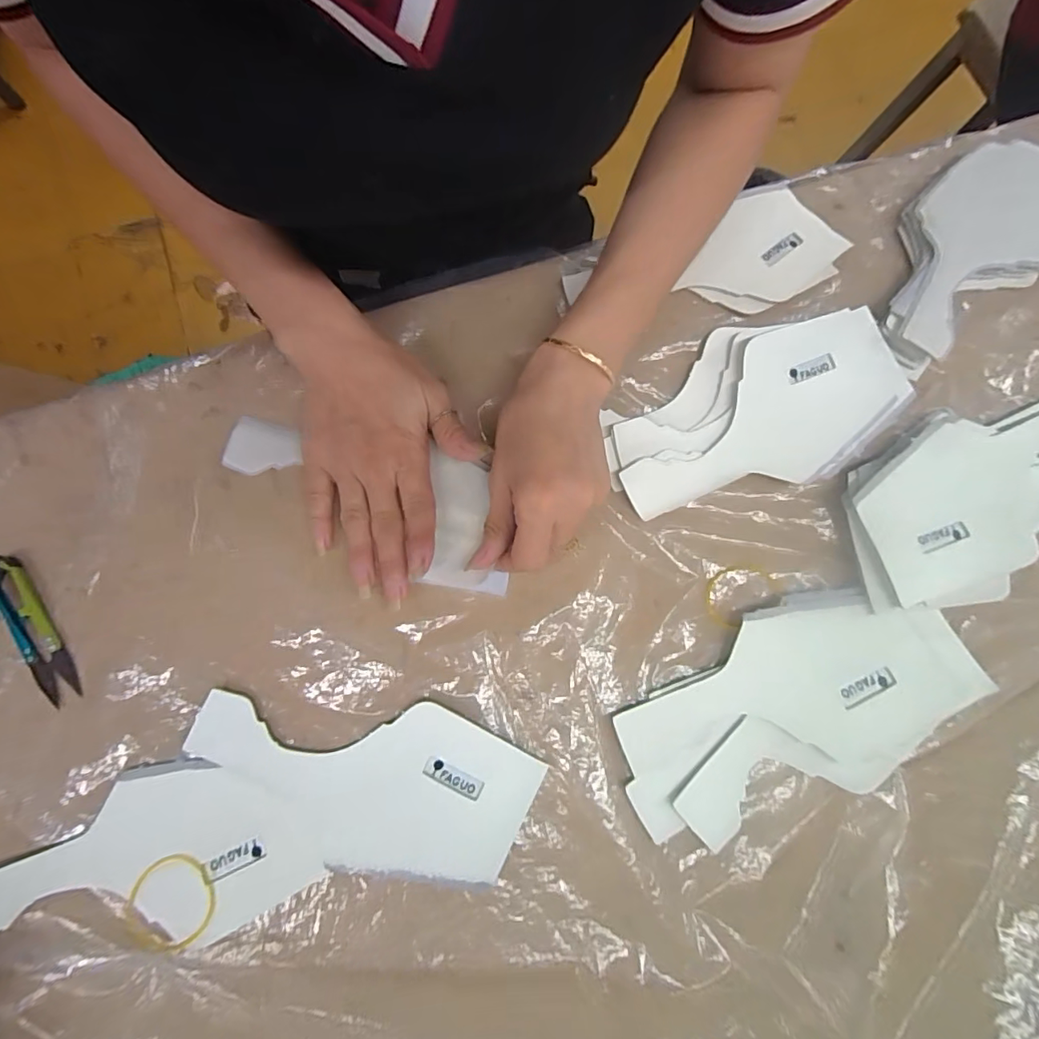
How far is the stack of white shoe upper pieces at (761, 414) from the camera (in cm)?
33.4
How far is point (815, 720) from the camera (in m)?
0.292
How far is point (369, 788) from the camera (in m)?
0.282
